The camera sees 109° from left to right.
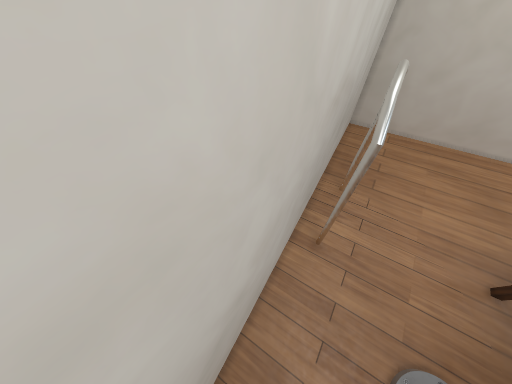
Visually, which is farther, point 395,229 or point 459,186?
point 459,186

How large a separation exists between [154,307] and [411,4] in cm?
214.8

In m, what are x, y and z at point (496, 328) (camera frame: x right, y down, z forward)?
(1.338, 0.760, 1.013)

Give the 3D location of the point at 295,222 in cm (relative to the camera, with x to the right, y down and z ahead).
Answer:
(28.9, 22.3, 133.2)

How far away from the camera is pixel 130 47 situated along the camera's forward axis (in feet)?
0.36

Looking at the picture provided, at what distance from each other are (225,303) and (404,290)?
4.040 feet

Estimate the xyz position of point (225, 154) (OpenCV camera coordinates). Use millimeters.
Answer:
(-40, -49, 237)

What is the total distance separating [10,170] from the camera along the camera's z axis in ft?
0.29

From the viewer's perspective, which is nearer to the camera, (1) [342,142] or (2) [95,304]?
(2) [95,304]

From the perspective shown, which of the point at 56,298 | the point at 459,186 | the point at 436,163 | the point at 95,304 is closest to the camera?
the point at 56,298

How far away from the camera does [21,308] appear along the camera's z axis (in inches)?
4.48

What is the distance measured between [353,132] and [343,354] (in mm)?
1935

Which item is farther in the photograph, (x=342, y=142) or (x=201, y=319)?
(x=342, y=142)

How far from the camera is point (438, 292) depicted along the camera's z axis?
1128 millimetres

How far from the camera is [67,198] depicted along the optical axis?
112 mm

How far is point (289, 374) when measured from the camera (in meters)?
0.98

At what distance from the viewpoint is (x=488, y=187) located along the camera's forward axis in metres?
1.50

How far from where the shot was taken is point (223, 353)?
86.7 cm

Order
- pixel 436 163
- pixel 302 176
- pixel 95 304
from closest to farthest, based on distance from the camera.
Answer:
pixel 95 304 < pixel 302 176 < pixel 436 163

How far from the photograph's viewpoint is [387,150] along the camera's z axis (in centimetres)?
181.4

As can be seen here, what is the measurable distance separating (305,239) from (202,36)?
139.3 centimetres

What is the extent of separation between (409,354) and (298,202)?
3.310 feet

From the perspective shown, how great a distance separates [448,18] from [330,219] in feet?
5.25
